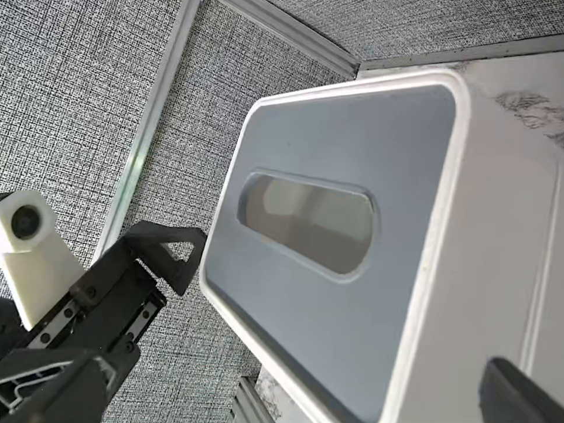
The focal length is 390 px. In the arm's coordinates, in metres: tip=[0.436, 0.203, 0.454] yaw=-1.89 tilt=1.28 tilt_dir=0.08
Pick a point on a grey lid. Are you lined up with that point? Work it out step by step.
Grey lid: pixel (364, 143)
Where the gripper would land if it went straight down: (389, 397)
Error right in the picture ≈ -0.001 m
Error up in the picture ≈ 0.087 m
Picture right, in the arm's axes = (cos(yaw), sin(yaw)) = (cos(-1.89), sin(-1.89)) = (-0.314, -0.949)
Picture up, in the arm's axes = (-sin(yaw), cos(yaw)) = (0.949, -0.314)
Move = error right * picture right + error up * picture up = -0.001 * (-0.314, -0.949) + 0.087 * (0.949, -0.314) = (0.083, -0.026) m
New position = tip + move = (0.436, 0.203) + (0.083, -0.026) = (0.519, 0.177) m
Distance to move = sqrt(0.083^2 + (-0.026)^2) = 0.087 m
Lined up (within 0.02 m)? 0.087 >= 0.02, so no
